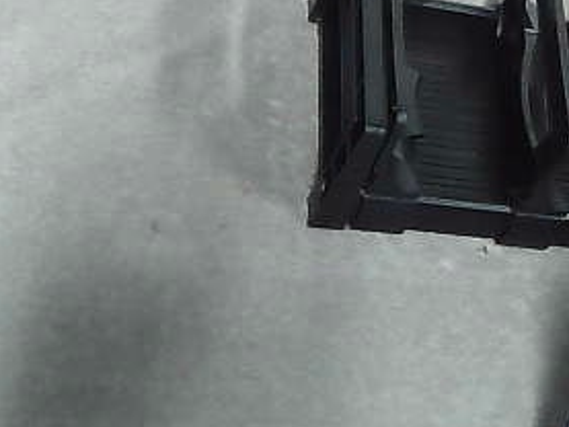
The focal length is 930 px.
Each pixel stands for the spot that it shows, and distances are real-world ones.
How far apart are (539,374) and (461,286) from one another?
0.049 m

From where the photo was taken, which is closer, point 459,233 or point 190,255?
point 190,255

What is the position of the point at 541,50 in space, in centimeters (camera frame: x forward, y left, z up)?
(39.0, -10.6, 6.7)

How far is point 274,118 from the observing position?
41.4 cm

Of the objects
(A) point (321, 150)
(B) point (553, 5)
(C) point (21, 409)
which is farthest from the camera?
(A) point (321, 150)

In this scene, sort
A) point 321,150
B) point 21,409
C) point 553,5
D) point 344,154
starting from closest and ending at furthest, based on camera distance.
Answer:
1. point 21,409
2. point 344,154
3. point 553,5
4. point 321,150

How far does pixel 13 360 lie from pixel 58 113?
10.7 centimetres

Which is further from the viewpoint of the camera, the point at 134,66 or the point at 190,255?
the point at 134,66

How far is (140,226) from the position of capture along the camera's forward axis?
1.238ft

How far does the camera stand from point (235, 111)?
1.347 feet

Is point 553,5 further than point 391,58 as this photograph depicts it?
Yes

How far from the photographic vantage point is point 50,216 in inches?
14.59

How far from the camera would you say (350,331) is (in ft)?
1.239

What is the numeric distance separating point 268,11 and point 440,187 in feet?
0.377

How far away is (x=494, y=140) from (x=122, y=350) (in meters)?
0.195

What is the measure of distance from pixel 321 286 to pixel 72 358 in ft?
0.342

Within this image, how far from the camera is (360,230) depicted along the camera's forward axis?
1.309ft

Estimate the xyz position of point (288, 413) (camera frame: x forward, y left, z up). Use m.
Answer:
(0.357, -0.002, -0.078)

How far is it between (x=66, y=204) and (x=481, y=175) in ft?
0.594

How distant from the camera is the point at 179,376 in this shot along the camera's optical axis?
35.4 centimetres

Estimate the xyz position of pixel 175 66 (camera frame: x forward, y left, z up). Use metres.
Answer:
(0.414, 0.048, 0.064)

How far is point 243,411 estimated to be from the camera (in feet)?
1.160

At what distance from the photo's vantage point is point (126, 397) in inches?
13.62
